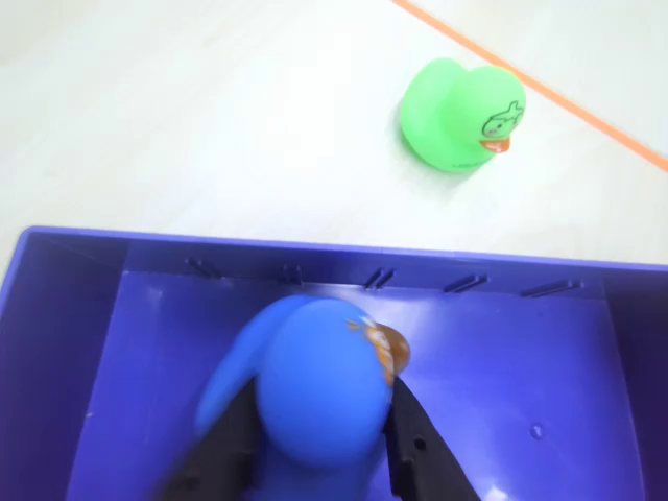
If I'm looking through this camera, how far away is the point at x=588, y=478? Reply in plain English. The z-distance from the camera to the point at x=588, y=478 is 6.0 inches.
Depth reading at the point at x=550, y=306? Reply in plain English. The distance from the camera to the point at x=550, y=306 is 7.3 inches.
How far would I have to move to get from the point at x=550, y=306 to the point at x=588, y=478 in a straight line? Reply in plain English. Measured in 3D, the distance from the point at x=550, y=306 to the point at x=588, y=478 is 3.1 inches.
